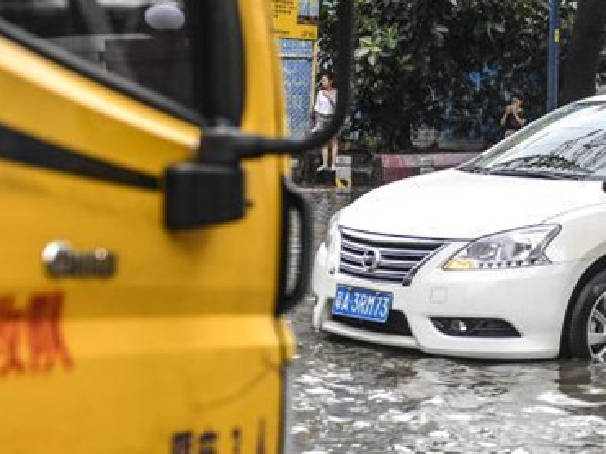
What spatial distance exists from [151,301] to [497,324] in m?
6.42

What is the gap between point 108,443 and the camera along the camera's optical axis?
278 cm

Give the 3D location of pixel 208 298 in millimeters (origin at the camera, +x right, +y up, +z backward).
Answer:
(-161, -121, -3042)

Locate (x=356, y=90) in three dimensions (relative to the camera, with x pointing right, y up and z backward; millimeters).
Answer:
(824, 2082, -27170)

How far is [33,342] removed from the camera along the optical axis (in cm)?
264

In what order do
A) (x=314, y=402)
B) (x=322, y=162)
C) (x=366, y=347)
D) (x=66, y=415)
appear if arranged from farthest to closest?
1. (x=322, y=162)
2. (x=366, y=347)
3. (x=314, y=402)
4. (x=66, y=415)

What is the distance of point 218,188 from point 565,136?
7752 mm

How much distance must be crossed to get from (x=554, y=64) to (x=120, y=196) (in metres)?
22.8

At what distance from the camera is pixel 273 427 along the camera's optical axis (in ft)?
10.6

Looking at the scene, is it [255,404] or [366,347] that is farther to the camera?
[366,347]

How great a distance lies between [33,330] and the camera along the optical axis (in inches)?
104

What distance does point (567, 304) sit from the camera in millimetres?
9263

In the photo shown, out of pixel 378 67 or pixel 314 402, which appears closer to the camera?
pixel 314 402

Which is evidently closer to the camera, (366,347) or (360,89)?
(366,347)

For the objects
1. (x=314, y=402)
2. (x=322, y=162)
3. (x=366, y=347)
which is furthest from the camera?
(x=322, y=162)

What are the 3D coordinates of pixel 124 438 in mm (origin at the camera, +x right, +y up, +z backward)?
(-280, -333, -2811)

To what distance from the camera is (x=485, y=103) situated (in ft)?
92.6

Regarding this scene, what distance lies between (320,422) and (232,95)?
488 cm

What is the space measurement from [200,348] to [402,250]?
6.47 meters

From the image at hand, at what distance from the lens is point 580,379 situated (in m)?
8.89

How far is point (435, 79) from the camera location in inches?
1081

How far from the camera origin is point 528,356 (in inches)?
362

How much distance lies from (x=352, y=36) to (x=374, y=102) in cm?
2414
